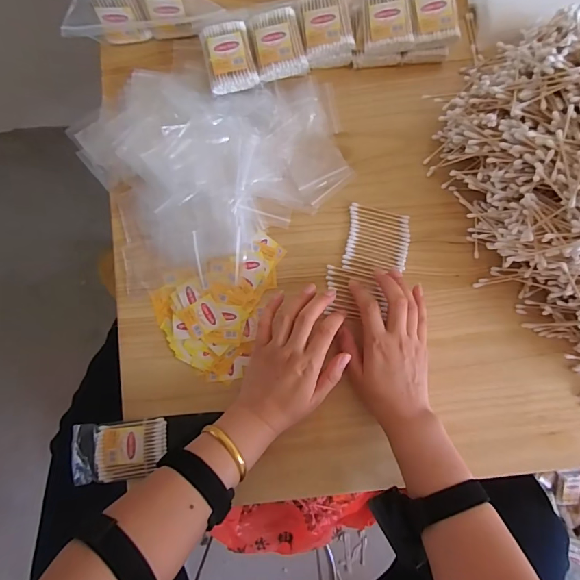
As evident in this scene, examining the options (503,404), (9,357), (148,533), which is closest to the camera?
(148,533)

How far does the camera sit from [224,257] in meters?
0.465

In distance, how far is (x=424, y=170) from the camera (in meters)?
0.470

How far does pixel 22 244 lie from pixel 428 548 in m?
1.151

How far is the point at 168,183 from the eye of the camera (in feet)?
1.465

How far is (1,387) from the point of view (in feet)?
3.468

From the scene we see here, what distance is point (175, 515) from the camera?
0.315m

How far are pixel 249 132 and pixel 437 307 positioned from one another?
0.972 ft

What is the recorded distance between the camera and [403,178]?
1.542 ft

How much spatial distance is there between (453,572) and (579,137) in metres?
0.403

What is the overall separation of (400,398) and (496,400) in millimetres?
133

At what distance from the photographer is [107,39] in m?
0.485

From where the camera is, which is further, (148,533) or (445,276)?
(445,276)

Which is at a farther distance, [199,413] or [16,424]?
[16,424]

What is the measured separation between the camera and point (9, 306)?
1042mm

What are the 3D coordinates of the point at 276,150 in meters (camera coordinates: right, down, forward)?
(-0.015, -0.163, 0.469)

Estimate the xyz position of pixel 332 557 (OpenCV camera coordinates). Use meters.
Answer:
(0.098, 0.614, 0.880)

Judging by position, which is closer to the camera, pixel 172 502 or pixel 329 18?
pixel 172 502

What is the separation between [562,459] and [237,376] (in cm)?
38.1

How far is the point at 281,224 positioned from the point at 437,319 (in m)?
0.212

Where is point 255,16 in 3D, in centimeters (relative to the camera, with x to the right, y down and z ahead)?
(-3.9, -31.4, 46.5)

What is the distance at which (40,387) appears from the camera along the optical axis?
111.5 centimetres

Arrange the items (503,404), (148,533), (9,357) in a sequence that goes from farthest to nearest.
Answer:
(9,357)
(503,404)
(148,533)
